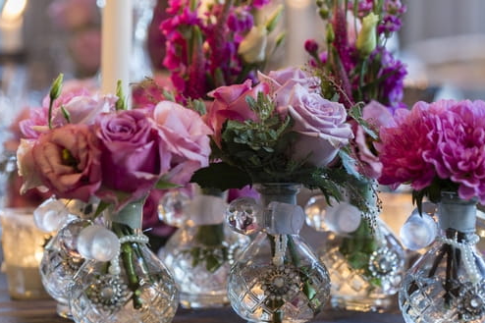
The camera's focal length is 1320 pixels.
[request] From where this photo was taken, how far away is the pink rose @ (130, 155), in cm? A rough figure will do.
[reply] about 85 centimeters
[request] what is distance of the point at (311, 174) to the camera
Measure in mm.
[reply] about 944 millimeters
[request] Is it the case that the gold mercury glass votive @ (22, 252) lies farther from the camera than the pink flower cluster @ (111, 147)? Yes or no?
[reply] yes
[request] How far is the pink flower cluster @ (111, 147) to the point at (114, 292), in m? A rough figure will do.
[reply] about 0.11 meters
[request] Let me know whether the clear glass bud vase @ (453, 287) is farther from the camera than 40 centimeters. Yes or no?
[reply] yes
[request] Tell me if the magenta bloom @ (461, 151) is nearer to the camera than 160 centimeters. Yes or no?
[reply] yes
